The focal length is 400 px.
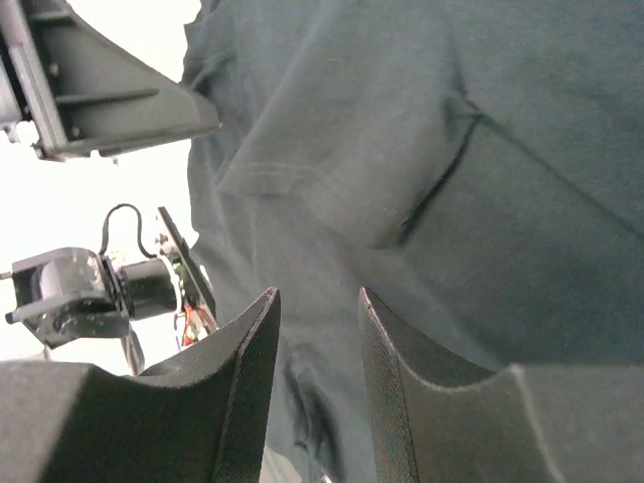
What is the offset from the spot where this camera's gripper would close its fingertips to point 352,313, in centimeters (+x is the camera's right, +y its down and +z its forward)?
(1.8, 1.7, 6.5)

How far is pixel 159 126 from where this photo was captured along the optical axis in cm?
21.0

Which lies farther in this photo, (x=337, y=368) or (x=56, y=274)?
(x=56, y=274)

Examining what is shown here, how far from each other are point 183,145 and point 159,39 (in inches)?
4.23

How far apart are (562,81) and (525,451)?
0.392 ft

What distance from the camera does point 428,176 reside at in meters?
0.160

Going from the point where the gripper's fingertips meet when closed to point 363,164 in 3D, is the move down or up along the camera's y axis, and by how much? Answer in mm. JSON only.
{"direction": "up", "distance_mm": 58}

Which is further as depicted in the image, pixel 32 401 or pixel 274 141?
pixel 274 141

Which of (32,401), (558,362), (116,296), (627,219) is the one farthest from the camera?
(116,296)

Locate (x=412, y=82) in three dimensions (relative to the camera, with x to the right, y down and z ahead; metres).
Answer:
(0.036, -0.066, 0.159)

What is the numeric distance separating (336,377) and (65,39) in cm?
22.6

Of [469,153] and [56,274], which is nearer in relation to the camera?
[469,153]

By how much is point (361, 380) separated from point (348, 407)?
0.026 m

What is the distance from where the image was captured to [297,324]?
0.863 feet

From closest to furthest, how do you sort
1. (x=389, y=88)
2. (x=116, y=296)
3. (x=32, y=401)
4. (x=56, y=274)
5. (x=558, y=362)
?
(x=32, y=401), (x=558, y=362), (x=389, y=88), (x=56, y=274), (x=116, y=296)

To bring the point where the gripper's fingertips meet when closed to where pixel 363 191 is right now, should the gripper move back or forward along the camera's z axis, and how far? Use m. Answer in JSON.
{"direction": "forward", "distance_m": 0.042}

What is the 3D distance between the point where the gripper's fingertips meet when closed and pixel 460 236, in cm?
6.0

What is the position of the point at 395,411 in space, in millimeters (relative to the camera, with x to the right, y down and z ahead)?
(14, 31, 74)

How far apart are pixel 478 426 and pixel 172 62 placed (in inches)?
15.93

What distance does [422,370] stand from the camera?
0.074 meters

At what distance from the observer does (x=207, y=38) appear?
28.3 cm

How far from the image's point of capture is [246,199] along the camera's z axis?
29.1 centimetres

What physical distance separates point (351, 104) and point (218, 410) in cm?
15.9

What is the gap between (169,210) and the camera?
448 millimetres

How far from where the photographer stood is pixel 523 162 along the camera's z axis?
5.11 inches

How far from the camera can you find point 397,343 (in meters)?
0.092

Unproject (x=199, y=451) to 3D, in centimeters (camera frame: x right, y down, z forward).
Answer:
(-1.9, 3.2, 6.0)
